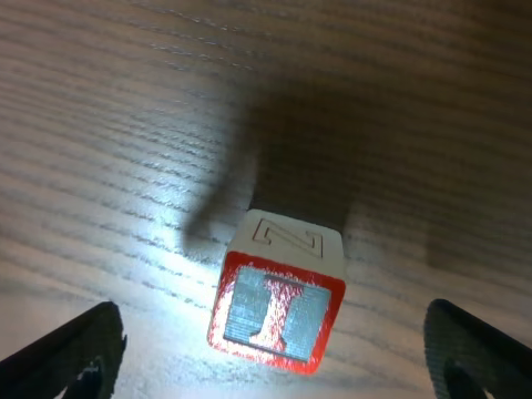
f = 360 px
Prompt: gripper aperture needed for the red letter-I wooden cube seen at 283,284, in cm? Just the number.
Response: 2.9

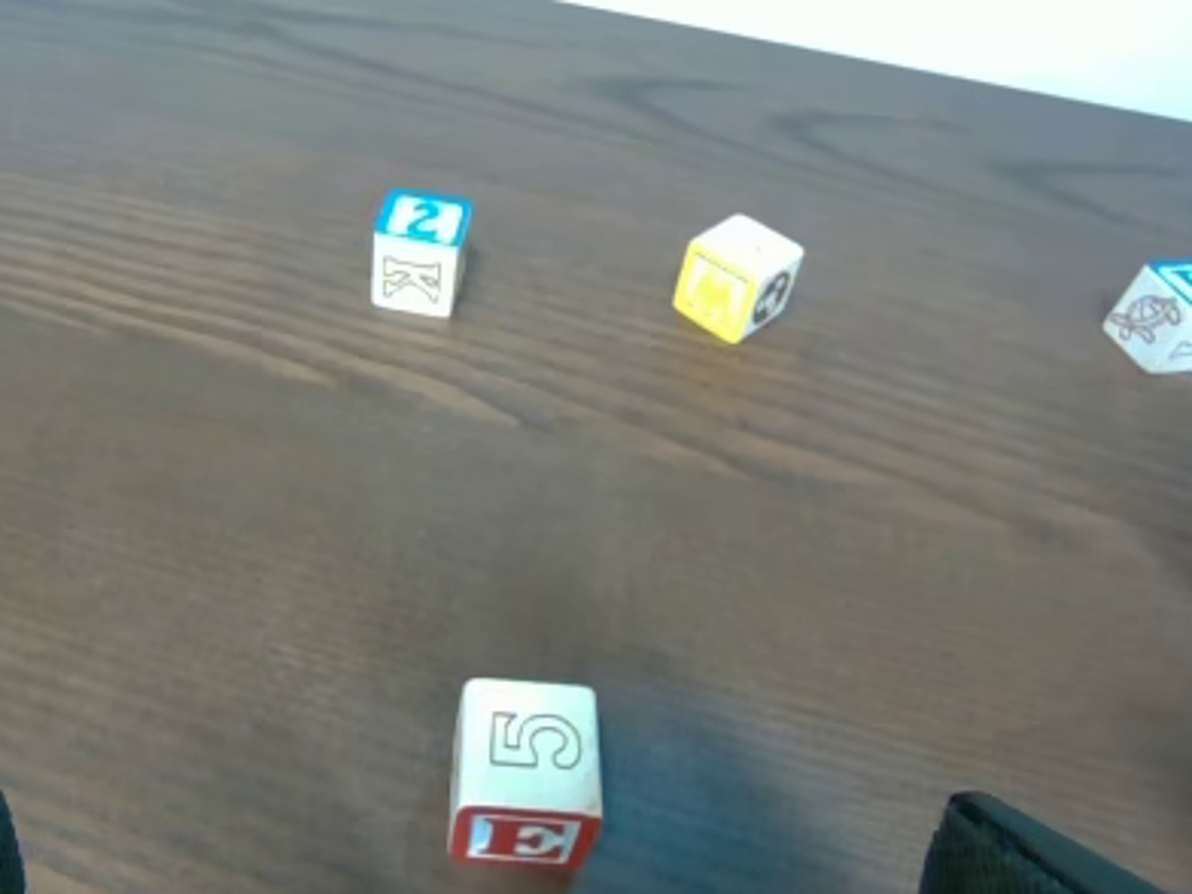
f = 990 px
Prompt: gripper aperture needed for the cube seen at 527,795, in cm? Just the number.
Response: 3.0

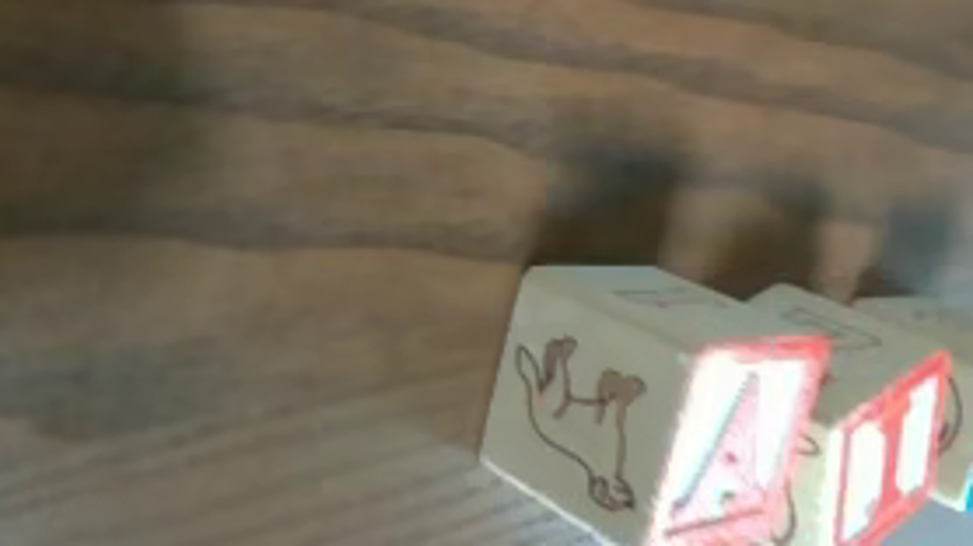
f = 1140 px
Prompt: gripper aperture needed for the block seen at 652,383, in cm? Just the number.
Response: 4.0

